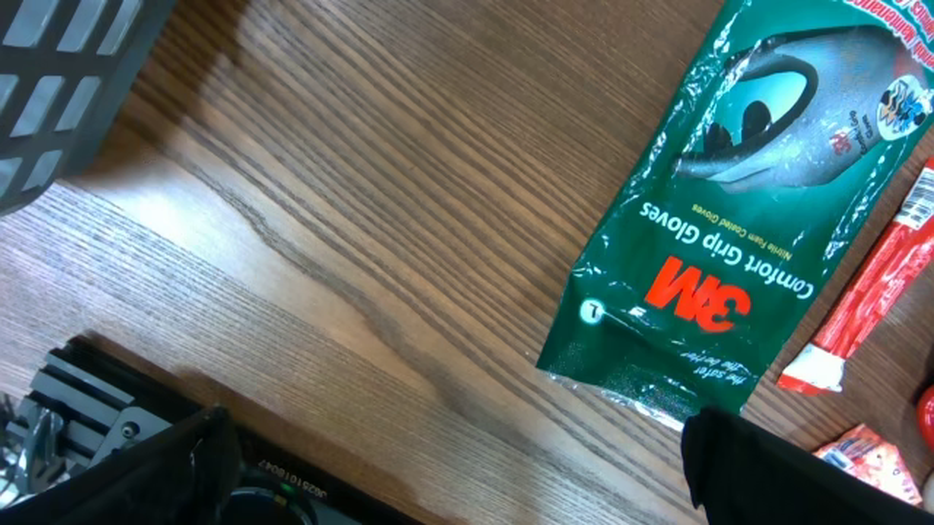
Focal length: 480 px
the green pack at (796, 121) left or right of hand	Right.
camera depth of the green pack	23.5 cm.
